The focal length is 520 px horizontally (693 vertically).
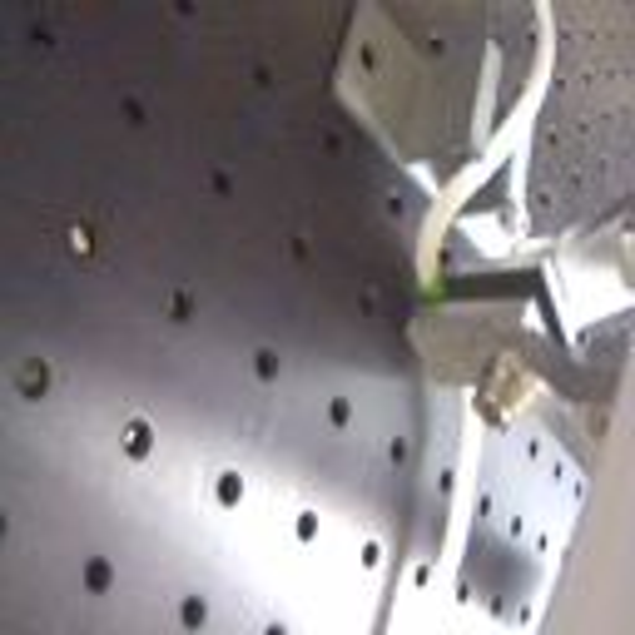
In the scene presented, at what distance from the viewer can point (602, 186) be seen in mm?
237

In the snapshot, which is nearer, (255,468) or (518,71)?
(255,468)

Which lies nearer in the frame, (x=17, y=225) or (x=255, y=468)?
(x=17, y=225)

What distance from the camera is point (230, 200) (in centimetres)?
12.0

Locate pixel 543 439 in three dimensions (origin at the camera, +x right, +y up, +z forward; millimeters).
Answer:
(91, -36, 200)

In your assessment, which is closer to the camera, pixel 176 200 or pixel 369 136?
pixel 176 200

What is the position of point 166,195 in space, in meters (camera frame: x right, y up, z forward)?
(-0.035, 0.021, 0.111)

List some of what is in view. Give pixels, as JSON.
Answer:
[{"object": "cable", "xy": [473, 186]}]

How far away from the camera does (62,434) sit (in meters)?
0.097

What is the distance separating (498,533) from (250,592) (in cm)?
10.4

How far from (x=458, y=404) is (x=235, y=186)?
0.090 meters

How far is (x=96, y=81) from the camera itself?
0.101m

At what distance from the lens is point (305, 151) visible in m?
0.132

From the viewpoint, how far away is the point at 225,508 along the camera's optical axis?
0.119 meters

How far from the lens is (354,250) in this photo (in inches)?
5.58

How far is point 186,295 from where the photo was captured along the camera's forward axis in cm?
11.6

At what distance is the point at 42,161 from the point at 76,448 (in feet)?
0.149

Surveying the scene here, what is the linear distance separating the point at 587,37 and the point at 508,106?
97 millimetres
